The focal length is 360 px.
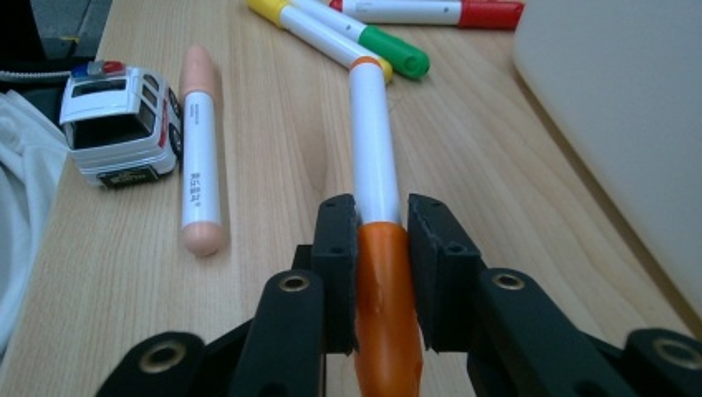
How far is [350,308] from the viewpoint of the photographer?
0.248ft

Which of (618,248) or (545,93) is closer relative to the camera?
(618,248)

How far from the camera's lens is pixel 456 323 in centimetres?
7.7

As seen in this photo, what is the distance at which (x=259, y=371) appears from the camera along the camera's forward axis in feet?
0.161

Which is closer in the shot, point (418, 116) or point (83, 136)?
point (83, 136)

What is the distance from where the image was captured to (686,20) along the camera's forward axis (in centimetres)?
11.7

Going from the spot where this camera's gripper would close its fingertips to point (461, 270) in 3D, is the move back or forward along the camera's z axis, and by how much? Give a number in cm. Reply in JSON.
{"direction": "back", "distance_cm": 3.9}

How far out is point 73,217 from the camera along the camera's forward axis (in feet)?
0.518

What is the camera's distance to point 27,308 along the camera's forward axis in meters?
0.135

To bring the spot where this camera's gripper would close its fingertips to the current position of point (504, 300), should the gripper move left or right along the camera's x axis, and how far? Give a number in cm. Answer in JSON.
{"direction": "right", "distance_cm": 1.9}

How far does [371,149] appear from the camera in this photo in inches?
5.60

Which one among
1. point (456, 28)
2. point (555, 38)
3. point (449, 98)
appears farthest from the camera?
point (456, 28)

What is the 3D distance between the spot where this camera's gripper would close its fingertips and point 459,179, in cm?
7.9

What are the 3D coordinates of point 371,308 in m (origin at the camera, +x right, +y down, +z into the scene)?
(0.005, 0.027, 0.088)

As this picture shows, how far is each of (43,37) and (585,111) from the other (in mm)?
1750

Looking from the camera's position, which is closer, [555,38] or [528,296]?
[528,296]

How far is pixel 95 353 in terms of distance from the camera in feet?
0.417

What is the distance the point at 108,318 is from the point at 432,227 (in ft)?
0.417

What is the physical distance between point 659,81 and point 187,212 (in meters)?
0.184

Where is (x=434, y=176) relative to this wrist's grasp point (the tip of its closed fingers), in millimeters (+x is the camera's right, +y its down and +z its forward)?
(32, -18, 64)

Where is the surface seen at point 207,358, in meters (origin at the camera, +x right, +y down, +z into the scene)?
(-0.023, 0.026, 0.059)

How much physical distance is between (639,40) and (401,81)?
0.375ft

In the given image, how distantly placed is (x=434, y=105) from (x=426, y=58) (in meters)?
0.026

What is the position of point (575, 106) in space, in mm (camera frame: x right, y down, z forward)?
(108, -44, 172)

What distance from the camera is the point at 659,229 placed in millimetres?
139

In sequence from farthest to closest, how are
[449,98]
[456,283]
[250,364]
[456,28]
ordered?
[456,28], [449,98], [456,283], [250,364]

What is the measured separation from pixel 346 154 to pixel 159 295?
0.104 m
